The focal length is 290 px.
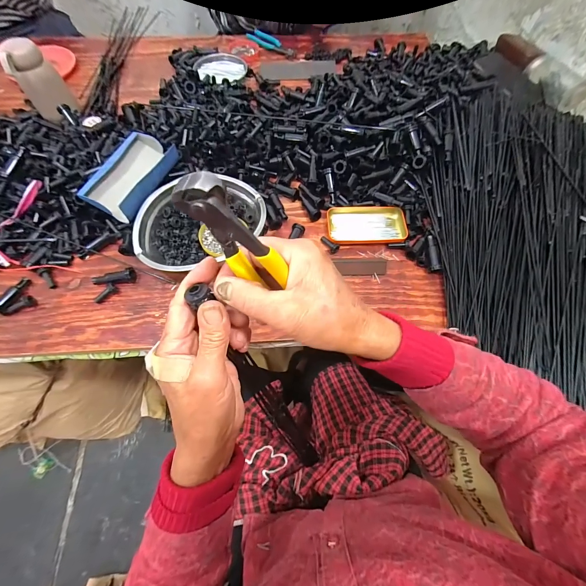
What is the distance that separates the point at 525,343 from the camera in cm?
45.4

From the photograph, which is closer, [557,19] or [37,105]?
[37,105]

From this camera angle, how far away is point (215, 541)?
257mm

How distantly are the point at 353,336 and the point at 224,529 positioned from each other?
223mm

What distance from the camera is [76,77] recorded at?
2.573 ft

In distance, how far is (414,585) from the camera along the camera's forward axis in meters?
0.194

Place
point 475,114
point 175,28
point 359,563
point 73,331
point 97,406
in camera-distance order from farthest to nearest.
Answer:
1. point 175,28
2. point 97,406
3. point 475,114
4. point 73,331
5. point 359,563

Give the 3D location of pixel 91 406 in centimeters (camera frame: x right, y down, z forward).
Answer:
(-63.2, 35.5, 91.3)

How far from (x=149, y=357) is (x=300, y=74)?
883 mm

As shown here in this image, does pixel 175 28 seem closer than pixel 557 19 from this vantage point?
No

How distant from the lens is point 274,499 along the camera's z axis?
45.9cm

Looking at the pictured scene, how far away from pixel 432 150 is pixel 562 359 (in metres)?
0.427

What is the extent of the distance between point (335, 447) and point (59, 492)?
3.775 ft

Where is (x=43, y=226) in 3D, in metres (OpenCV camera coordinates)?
(-0.449, -0.120, 0.526)

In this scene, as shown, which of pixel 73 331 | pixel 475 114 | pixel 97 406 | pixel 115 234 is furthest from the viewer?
pixel 97 406

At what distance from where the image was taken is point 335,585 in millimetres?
220

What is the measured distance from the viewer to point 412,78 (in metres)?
0.745

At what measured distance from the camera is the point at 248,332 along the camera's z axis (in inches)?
10.08

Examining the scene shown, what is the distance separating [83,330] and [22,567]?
113.4cm

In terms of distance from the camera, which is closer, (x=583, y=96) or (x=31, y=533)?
(x=583, y=96)

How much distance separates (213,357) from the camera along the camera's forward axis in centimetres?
21.3

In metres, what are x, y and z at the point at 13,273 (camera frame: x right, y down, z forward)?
(-0.482, -0.034, 0.503)

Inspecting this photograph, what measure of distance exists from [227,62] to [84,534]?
1.573 metres
